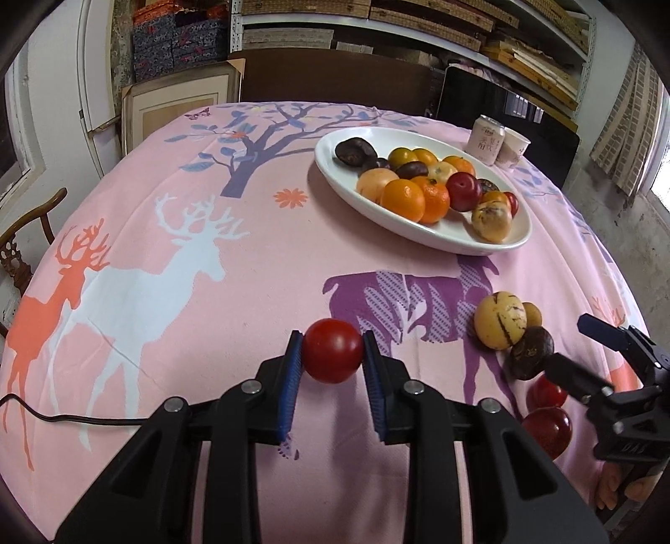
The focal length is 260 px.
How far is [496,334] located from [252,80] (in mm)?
1193

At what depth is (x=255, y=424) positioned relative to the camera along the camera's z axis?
0.06 m

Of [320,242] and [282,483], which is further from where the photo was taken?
[320,242]

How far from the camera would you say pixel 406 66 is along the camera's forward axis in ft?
2.64

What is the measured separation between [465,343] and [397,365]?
98 millimetres

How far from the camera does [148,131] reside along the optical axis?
854 millimetres

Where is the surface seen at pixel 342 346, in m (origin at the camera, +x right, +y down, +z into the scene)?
(0.005, 0.030, 0.107)

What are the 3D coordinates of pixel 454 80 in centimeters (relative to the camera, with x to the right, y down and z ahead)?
(52.5, -83.2, 76.2)

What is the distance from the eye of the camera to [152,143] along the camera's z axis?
307 millimetres

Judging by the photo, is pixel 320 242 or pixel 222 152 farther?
pixel 222 152

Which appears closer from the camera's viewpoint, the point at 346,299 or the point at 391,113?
the point at 346,299

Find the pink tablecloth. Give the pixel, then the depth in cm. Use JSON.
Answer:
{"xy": [251, 260], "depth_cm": 18.5}

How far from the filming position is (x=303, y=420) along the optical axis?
12.0 centimetres

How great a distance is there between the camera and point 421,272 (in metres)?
0.20

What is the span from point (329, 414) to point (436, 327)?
0.307ft

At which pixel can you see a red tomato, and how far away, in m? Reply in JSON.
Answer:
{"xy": [333, 350], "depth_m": 0.106}

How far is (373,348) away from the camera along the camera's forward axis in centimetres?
10.3

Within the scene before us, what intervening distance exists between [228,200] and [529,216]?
1.063 ft

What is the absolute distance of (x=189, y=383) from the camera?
0.12 m
